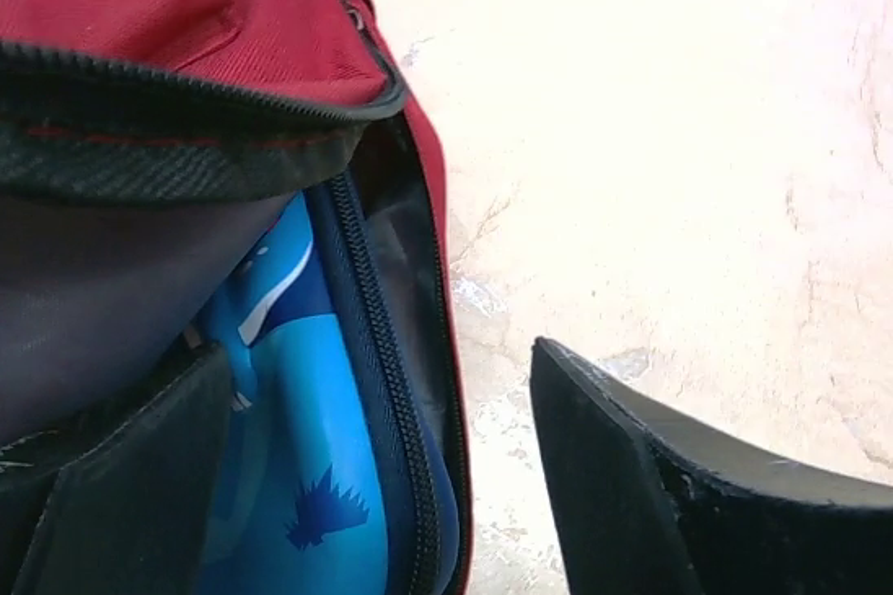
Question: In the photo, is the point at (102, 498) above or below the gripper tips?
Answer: Below

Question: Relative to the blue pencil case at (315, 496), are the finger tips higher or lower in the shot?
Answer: Higher

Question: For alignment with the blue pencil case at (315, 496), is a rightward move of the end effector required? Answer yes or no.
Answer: No

